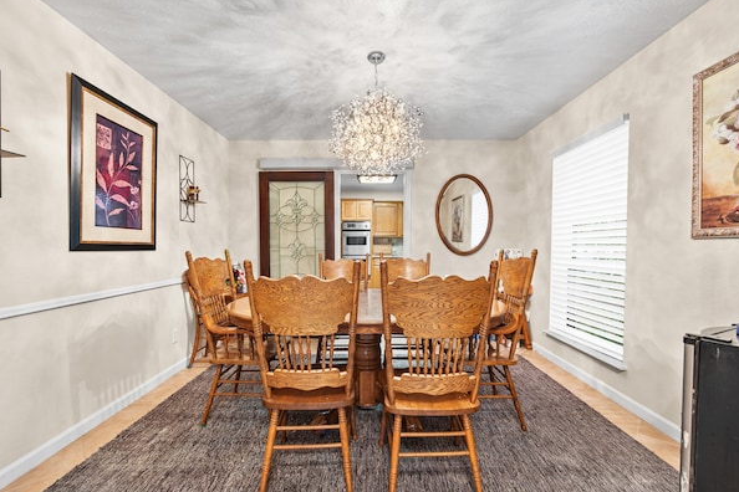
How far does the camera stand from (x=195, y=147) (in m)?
3.75

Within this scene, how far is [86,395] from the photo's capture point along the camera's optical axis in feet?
7.54

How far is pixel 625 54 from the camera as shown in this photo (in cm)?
250

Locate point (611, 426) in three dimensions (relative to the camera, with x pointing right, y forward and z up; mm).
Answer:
(1487, 2364, -1111)

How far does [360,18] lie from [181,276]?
2.59 meters

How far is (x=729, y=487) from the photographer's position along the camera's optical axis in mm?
1113

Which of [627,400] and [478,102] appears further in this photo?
[478,102]

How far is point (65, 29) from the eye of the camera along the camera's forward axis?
2.12 m

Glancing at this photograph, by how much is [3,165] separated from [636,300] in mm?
3666

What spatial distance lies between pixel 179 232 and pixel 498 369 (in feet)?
9.83

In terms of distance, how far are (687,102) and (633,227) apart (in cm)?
82

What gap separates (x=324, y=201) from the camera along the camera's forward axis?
15.3ft

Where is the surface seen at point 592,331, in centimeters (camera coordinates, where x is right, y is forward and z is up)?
(181, 311, -69)

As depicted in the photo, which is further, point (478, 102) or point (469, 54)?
point (478, 102)

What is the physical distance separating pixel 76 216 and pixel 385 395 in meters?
2.02

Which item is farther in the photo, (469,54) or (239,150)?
(239,150)

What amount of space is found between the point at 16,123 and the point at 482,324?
7.92ft

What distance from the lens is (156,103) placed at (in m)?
3.04

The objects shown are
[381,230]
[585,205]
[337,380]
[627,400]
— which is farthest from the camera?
[381,230]

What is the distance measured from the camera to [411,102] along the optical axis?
3307 mm

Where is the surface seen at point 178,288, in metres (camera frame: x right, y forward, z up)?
(-1.69, 3.36, -0.38)

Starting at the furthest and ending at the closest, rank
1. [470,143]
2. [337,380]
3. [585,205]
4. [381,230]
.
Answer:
[381,230]
[470,143]
[585,205]
[337,380]

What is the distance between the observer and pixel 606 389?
2835mm
